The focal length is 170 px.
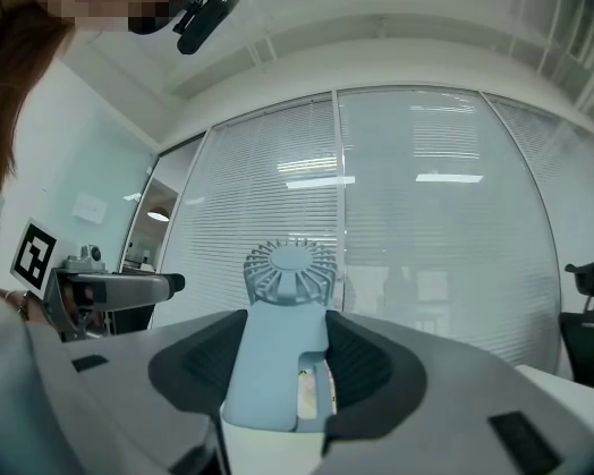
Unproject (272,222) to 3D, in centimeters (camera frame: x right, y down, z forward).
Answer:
(-11.2, -6.8, 77.8)

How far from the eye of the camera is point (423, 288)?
509 mm

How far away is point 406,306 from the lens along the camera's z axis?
1.676ft

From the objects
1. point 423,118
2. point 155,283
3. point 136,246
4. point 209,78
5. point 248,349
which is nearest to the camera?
point 248,349

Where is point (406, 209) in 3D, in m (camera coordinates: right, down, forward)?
(0.431, -0.108, 0.604)

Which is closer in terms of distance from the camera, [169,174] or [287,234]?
[287,234]

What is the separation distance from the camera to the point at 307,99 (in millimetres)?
993

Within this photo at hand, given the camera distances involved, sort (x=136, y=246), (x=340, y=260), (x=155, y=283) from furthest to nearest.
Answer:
1. (x=136, y=246)
2. (x=340, y=260)
3. (x=155, y=283)

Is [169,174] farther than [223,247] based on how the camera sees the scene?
Yes

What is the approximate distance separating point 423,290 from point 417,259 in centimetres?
11.3

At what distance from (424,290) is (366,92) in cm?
118.2

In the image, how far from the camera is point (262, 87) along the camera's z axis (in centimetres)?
122.0

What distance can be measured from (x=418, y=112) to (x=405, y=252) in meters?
0.81

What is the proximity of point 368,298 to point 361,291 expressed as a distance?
36 mm

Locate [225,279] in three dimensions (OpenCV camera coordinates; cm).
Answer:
(-33.8, 20.1, 75.7)

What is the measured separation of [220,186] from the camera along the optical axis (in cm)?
97.1

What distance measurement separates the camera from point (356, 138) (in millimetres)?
770

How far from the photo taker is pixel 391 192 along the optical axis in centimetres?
64.2

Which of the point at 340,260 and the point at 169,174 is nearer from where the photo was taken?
the point at 340,260

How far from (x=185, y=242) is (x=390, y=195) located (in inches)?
43.73

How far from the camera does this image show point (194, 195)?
1027 mm

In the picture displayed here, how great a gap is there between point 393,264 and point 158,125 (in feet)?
9.55

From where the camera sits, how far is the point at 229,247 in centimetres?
80.6
